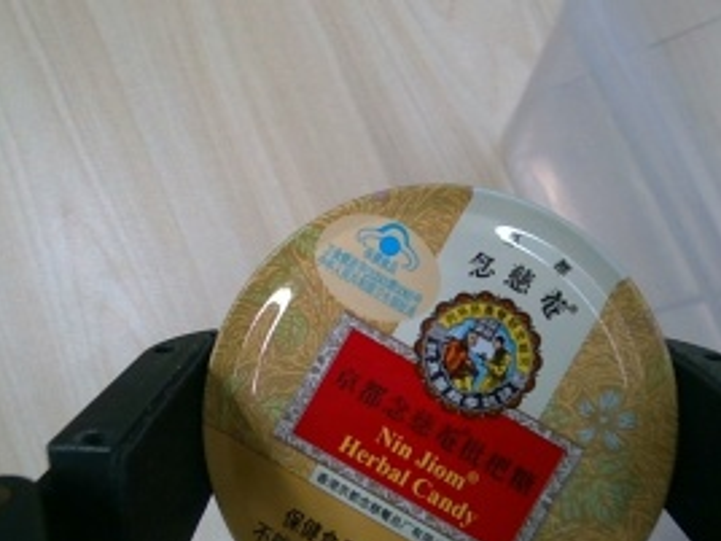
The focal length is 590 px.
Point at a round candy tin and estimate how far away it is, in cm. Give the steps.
Position in the image: (439, 397)
Edges: (205, 415), (673, 415)
Apparent span = 673 - 205 = 468 px
Real span ≈ 5.9 cm
Depth = focal length × real span / apparent span = 590 × 5.9 / 468 = 7.4 cm
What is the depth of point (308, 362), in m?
0.07
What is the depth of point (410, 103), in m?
0.23
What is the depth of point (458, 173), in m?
0.23
